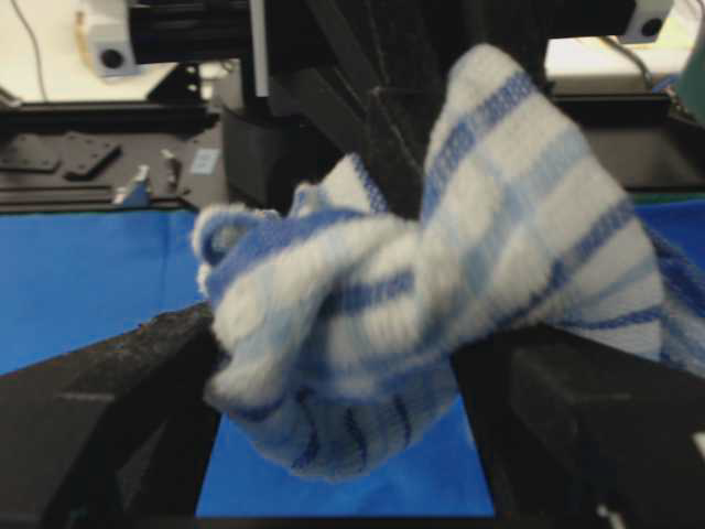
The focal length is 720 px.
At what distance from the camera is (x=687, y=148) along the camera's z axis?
0.715 metres

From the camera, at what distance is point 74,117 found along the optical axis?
2.454 ft

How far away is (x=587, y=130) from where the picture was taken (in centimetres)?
74.1

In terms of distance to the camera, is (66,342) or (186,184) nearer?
(66,342)

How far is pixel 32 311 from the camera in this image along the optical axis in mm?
526

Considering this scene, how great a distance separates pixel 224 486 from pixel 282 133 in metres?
0.275

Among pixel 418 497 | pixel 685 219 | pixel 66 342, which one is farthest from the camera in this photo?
pixel 685 219

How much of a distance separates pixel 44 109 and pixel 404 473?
557mm

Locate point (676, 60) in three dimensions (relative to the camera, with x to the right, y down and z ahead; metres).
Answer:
(0.420, -0.276, 0.916)

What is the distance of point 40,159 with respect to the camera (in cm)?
69.2

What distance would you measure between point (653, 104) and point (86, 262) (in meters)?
0.586

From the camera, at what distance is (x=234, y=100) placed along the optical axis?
1.923 feet

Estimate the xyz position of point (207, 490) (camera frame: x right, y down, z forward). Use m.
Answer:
(-0.081, 0.124, 0.411)

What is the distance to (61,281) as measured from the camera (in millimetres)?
551

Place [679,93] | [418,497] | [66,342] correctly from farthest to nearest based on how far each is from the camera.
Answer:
[679,93] > [66,342] > [418,497]

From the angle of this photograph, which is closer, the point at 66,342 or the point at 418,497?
the point at 418,497

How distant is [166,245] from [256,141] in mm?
112

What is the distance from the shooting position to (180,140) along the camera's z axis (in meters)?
0.726

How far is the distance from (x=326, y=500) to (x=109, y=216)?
0.334 metres

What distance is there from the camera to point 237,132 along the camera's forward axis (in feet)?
1.895

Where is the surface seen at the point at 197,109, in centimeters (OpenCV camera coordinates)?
(-15.8, -17.4, 74.8)

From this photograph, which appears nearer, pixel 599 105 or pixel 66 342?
pixel 66 342

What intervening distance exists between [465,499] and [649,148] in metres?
0.463
